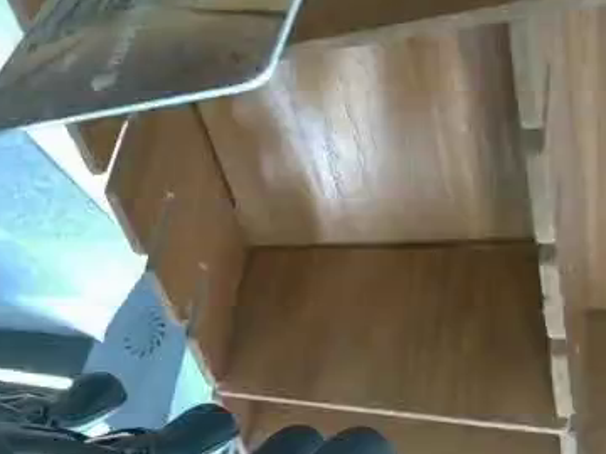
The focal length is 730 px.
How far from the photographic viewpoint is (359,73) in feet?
0.636

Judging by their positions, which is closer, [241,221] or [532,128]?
[532,128]

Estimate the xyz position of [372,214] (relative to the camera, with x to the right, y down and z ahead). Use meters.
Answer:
(0.020, -0.004, 0.221)

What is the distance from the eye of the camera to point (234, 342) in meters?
0.226

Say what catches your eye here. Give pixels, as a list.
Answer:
- card [164, 2]

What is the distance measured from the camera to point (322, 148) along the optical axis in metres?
0.213

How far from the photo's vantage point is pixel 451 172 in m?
0.204

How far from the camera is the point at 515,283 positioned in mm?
205

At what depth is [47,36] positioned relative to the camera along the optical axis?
118 mm

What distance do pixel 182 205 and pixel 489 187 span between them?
0.278 ft

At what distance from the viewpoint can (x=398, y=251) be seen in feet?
0.733

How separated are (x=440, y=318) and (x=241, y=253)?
68mm

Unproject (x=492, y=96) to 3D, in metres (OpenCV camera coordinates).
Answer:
(0.045, -0.032, 0.187)

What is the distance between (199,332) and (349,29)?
0.364 ft

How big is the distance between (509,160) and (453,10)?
0.255ft

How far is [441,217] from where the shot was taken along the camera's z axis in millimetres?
215

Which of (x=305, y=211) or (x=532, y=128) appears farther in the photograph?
(x=305, y=211)
